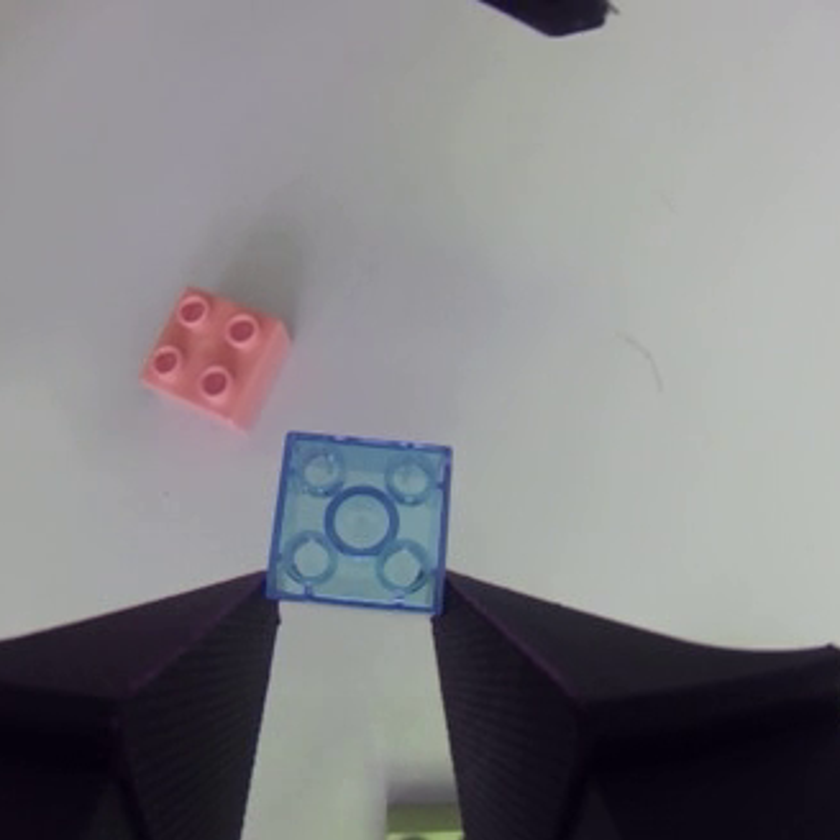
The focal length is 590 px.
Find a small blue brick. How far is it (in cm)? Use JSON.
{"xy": [364, 521], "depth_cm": 10.1}
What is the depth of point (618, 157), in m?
0.183
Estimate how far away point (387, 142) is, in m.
0.187
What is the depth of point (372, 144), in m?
0.187
